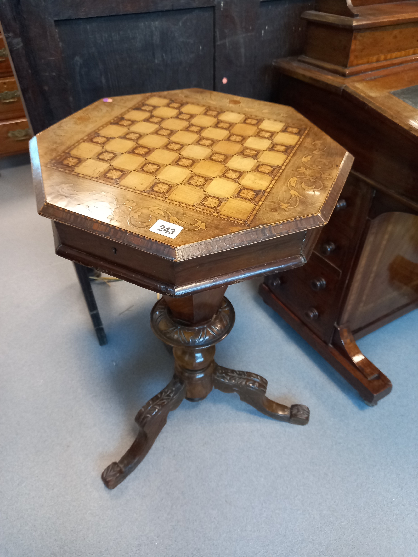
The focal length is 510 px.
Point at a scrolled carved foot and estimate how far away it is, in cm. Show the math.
Location: (146, 431)
Opposite edges: (109, 488), (179, 380)
Size in pixels = √((179 - 109)² + (488 - 380)²) = 129 px
Real size ≈ 22.0 cm
Distance from the camera = focal length · real size / size in pixels = 510 · 22.0 / 129 = 87.0 cm
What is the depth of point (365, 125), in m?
0.771
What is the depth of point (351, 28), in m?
0.759
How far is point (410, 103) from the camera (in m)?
0.731
